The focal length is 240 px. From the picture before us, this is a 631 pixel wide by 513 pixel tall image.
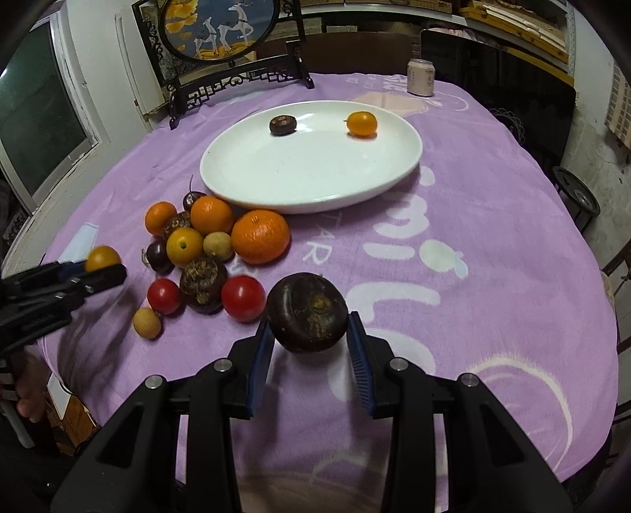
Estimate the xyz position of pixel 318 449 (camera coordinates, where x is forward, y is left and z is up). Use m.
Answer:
(0.102, -0.003, -0.105)

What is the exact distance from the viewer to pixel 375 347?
0.088 m

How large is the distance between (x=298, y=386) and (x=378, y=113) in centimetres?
33.3

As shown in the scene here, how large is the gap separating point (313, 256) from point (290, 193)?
0.077 meters

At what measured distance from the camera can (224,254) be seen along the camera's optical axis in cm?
18.8

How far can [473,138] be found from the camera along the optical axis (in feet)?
0.904

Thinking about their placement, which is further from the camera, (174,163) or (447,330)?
(174,163)

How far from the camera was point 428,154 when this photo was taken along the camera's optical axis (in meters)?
0.257

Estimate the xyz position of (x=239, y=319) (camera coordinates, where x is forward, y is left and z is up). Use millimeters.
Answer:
(150, 47, -40)

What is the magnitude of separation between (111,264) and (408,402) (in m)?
0.211

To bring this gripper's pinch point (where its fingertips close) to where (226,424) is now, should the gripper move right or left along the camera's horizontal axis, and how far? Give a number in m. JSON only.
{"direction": "left", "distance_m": 0.026}

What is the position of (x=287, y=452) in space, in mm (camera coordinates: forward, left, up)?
(101, 14, -107)

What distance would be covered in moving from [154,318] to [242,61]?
1367 mm

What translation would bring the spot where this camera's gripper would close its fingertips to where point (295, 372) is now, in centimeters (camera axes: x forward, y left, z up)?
(0.7, 1.1, -3.3)

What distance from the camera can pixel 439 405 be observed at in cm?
6.2

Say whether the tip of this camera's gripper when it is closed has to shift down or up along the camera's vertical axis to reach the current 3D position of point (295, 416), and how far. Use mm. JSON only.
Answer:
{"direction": "down", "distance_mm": 54}

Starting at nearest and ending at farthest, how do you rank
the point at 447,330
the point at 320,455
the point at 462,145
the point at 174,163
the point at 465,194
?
the point at 320,455 → the point at 447,330 → the point at 465,194 → the point at 462,145 → the point at 174,163

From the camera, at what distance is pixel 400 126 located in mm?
258

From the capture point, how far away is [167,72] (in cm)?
103.9

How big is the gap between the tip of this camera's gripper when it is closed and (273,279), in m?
0.063

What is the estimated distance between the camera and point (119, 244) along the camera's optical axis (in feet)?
0.749

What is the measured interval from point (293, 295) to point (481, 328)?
0.423 feet

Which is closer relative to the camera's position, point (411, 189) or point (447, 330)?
point (447, 330)

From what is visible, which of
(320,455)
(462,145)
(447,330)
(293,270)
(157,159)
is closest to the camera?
(320,455)

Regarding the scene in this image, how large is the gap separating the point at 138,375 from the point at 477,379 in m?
0.209

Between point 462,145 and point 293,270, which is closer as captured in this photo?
point 293,270

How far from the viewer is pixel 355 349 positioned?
0.095m
